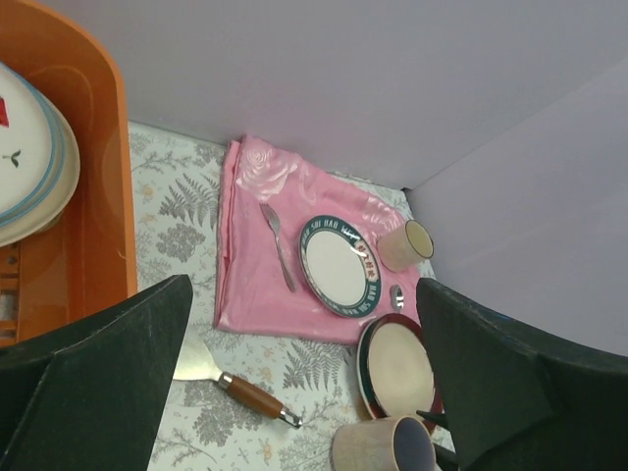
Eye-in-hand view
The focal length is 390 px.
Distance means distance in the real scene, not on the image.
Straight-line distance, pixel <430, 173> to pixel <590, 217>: 371 millimeters.
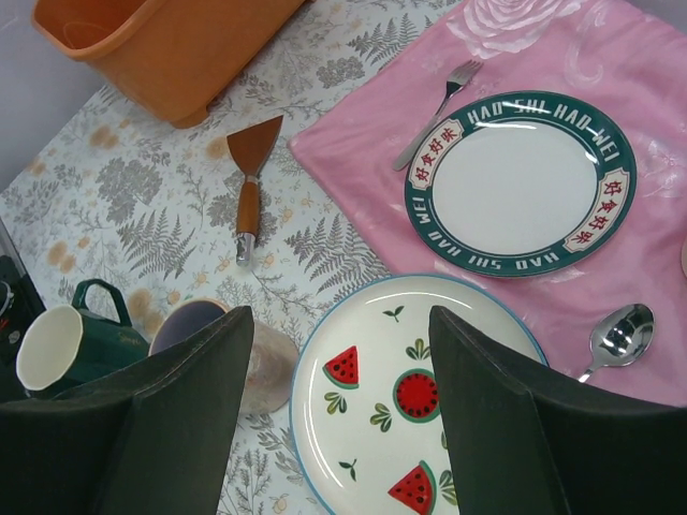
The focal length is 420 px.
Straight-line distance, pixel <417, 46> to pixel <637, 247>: 337 millimeters.
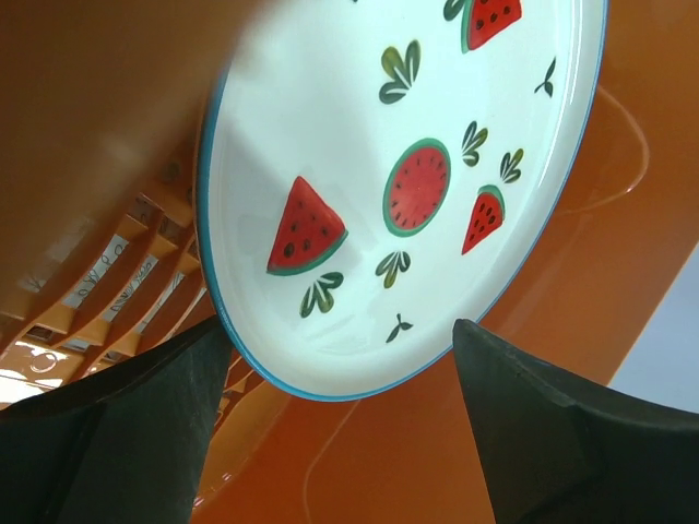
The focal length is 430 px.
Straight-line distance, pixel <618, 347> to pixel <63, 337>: 264 millimeters.
